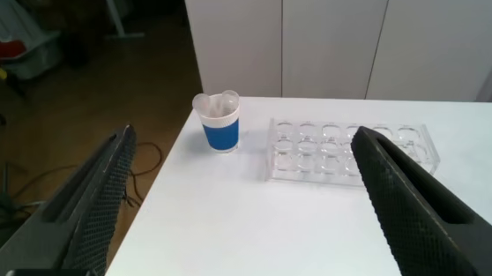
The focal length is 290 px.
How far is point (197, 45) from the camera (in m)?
1.211
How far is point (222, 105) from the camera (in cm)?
52.8
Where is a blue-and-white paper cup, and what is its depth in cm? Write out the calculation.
Location: (220, 127)
Opposite edges: (205, 134), (238, 127)
Span in the image = √((238 - 205)² + (134 - 127)²) = 34 px
True span ≈ 6.1 cm
Distance = focal length · true span / span in the image = 290 · 6.1 / 34 = 52.0 cm
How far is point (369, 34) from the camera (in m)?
1.184
